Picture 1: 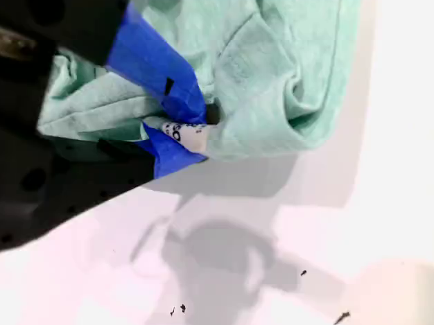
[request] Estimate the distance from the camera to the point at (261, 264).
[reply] about 12.0 cm
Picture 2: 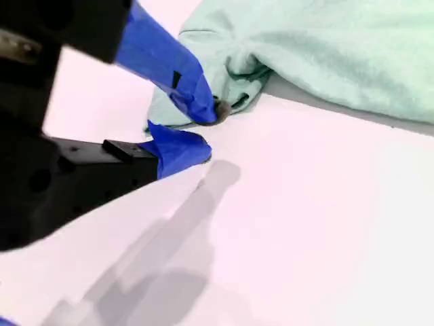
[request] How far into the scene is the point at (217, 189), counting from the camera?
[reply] about 13.6 cm
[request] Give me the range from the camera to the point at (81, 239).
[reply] about 15.9 cm
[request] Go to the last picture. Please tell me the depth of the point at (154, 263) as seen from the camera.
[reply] about 12.6 cm
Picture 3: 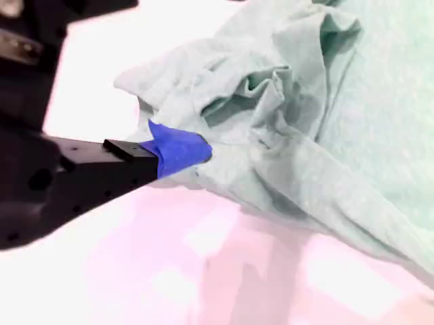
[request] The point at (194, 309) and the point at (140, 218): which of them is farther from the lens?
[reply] the point at (140, 218)
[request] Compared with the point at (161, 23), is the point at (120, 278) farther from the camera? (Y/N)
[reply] N
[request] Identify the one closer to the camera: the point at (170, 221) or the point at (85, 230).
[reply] the point at (170, 221)
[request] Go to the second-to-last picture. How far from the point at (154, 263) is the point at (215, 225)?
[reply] about 3.4 cm
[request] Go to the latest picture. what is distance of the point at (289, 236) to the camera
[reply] about 13.1 cm
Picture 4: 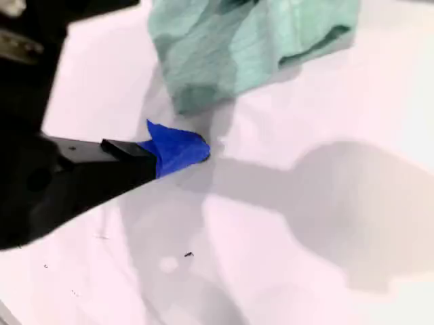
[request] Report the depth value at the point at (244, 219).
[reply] about 10.0 cm
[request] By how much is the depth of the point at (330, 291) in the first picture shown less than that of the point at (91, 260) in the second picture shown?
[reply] 4.1 cm
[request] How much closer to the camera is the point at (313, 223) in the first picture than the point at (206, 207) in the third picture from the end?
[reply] 2.1 cm
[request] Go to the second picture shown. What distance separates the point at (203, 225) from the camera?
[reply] about 12.6 cm
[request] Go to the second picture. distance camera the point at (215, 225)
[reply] about 12.3 cm
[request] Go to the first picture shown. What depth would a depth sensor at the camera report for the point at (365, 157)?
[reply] about 10.4 cm
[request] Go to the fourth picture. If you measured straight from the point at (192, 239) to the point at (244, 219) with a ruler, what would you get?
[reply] about 2.8 cm
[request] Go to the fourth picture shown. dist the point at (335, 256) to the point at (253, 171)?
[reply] about 3.8 cm
